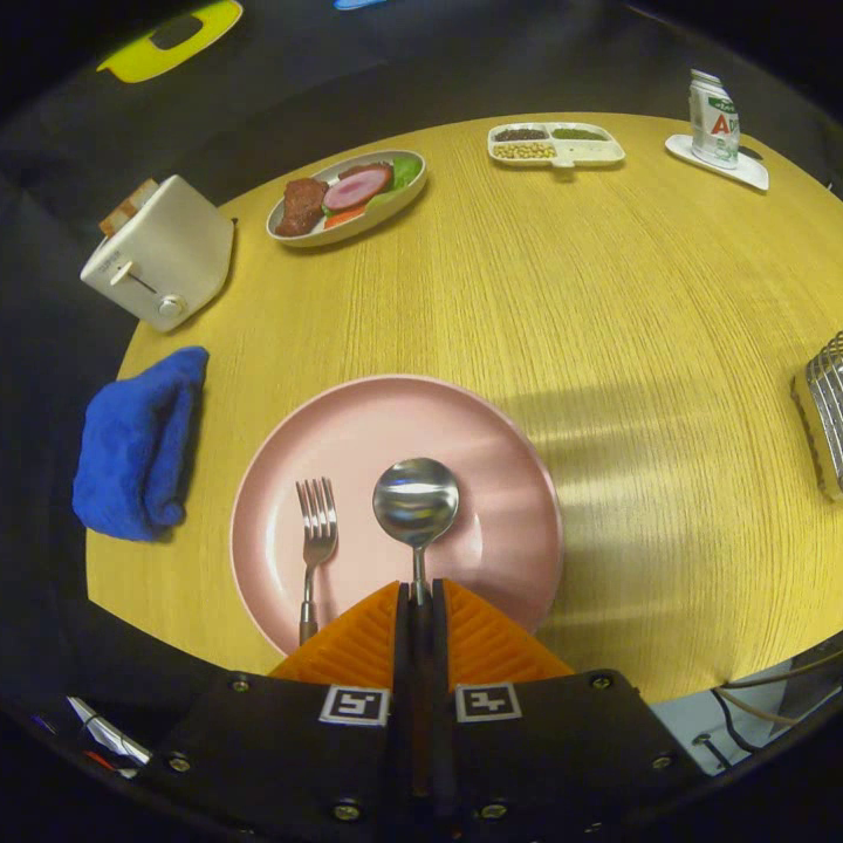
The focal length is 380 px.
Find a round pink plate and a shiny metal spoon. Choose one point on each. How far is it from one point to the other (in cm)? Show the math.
Round pink plate: pixel (508, 470), depth ≈ 18.9 cm
Shiny metal spoon: pixel (416, 504), depth ≈ 17.0 cm
Difference across the image ≈ 4.9 cm
Depth difference = 18.9 - 17.0 = 1.9 cm
Straight-line distance = sqrt(difference across the image^2 + depth difference^2) = sqrt(4.9^2 + 1.9^2) = 5.3 cm
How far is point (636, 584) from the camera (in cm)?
15.9
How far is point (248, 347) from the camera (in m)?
0.318
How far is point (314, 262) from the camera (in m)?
0.338
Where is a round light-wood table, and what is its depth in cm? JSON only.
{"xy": [625, 305], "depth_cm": 21.8}
